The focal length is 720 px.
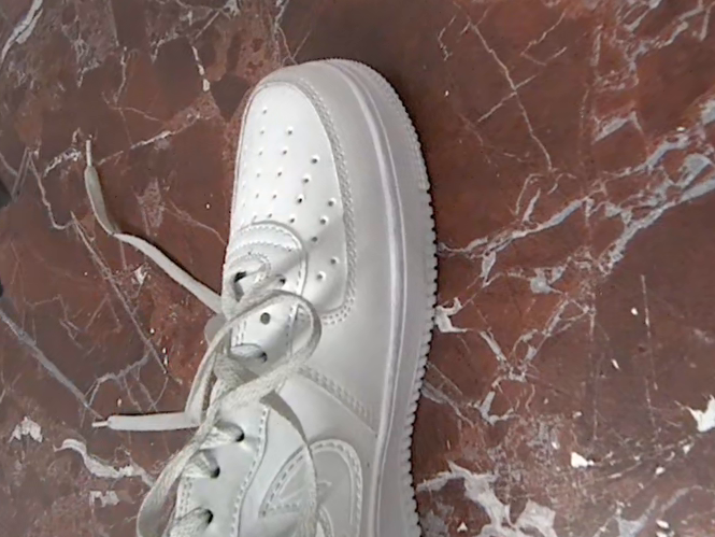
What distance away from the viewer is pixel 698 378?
23.2 centimetres

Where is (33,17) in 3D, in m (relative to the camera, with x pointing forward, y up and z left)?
(0.533, 0.174, 0.237)

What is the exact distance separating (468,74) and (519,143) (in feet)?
0.117

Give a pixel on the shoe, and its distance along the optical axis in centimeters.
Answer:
(340, 391), 26.7 centimeters

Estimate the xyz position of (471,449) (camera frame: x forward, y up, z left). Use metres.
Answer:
(0.295, -0.066, -0.046)

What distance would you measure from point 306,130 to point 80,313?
29.4 cm

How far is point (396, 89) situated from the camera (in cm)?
30.8

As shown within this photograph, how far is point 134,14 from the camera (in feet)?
1.448

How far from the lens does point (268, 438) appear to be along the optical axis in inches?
10.19

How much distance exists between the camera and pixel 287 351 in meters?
0.262

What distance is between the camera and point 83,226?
1.628 feet

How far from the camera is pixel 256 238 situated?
27.1 centimetres

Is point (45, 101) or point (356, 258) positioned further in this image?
point (45, 101)

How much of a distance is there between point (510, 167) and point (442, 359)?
0.079 metres

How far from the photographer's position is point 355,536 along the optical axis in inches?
10.69

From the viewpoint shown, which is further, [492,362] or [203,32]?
[203,32]

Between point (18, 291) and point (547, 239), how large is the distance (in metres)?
0.440

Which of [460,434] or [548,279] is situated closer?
[548,279]
